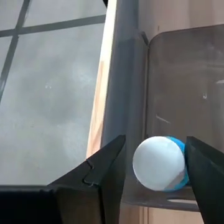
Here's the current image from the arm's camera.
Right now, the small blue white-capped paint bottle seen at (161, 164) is 0.010 metres from the gripper tips.
